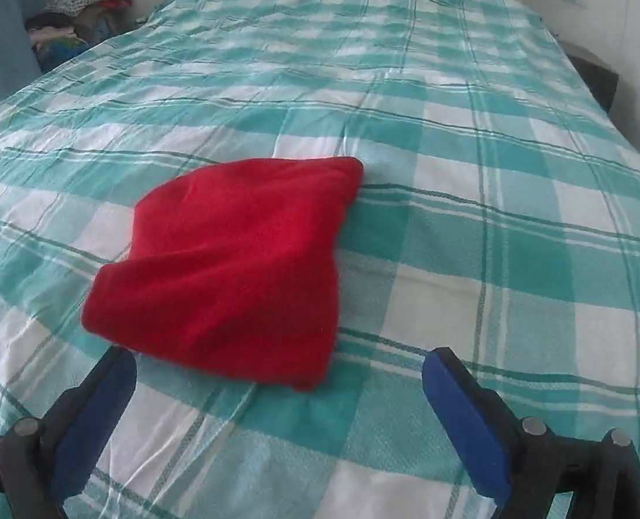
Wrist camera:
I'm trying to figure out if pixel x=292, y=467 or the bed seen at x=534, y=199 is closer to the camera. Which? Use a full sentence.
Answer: In the comparison between pixel x=292, y=467 and the bed seen at x=534, y=199, the closer to the camera is pixel x=292, y=467.
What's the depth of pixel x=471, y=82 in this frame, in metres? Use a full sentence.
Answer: Pixel x=471, y=82 is at a depth of 0.574 metres.
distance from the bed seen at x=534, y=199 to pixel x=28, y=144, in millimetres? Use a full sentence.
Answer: From the bed seen at x=534, y=199 to pixel x=28, y=144 it is 844 millimetres.
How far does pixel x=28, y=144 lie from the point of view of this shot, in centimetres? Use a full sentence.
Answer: The camera is separated from pixel x=28, y=144 by 51.1 centimetres.
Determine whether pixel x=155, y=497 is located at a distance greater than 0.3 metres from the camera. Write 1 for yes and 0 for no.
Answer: 0
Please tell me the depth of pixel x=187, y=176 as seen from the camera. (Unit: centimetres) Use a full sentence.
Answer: Relative to the camera, pixel x=187, y=176 sits at a depth of 35.4 centimetres.
